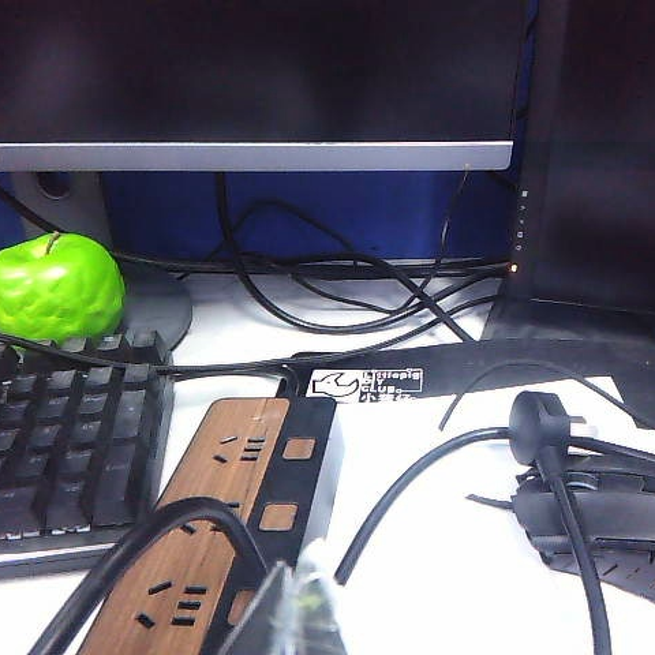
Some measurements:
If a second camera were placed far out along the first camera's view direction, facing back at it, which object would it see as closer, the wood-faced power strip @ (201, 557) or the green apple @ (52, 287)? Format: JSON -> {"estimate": "the green apple"}
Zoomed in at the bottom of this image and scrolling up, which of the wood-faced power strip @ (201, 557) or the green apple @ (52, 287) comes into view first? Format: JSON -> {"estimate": "the wood-faced power strip"}
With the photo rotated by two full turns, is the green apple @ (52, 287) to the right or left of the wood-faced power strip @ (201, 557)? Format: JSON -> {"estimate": "left"}
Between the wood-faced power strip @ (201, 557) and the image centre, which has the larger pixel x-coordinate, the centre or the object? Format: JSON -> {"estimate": "the centre"}
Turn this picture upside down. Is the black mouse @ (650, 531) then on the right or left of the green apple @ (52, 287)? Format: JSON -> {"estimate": "left"}
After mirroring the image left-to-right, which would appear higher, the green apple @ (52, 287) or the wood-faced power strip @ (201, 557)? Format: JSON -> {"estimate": "the green apple"}
